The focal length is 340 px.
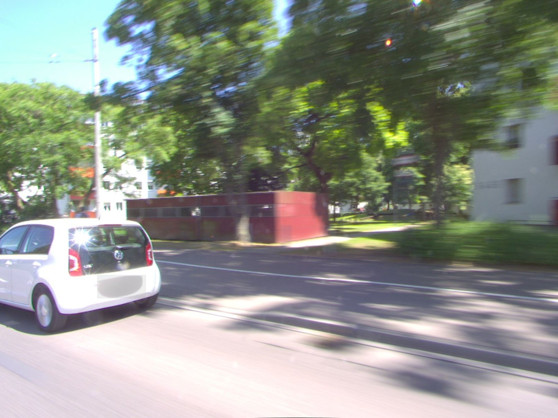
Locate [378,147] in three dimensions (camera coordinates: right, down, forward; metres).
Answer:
(6.68, -3.96, 22.72)

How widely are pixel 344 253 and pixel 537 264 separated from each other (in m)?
5.23

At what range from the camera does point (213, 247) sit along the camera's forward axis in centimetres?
1309

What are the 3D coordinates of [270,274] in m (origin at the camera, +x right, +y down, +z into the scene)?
(-0.19, 1.46, 7.97)

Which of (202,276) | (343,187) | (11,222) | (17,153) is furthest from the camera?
(343,187)

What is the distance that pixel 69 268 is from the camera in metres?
4.39

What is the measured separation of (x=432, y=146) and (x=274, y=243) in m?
7.99

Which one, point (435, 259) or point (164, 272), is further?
point (435, 259)

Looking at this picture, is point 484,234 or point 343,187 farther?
point 343,187

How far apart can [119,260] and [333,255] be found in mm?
6877

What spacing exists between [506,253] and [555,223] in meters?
10.1

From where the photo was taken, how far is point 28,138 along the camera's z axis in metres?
18.9

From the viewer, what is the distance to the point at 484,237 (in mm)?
8209

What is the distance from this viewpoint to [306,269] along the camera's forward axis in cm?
839

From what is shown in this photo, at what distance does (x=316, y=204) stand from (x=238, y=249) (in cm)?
657

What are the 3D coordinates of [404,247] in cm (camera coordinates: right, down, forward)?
(332, 97, 889)

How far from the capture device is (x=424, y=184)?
130 ft

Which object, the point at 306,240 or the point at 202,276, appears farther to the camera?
the point at 306,240

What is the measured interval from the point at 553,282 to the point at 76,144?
805 inches

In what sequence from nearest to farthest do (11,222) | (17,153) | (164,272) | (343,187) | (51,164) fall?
(164,272)
(51,164)
(17,153)
(11,222)
(343,187)

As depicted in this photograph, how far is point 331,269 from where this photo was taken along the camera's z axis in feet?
26.7

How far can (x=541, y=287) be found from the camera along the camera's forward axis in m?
5.80

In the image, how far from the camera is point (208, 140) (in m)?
13.5
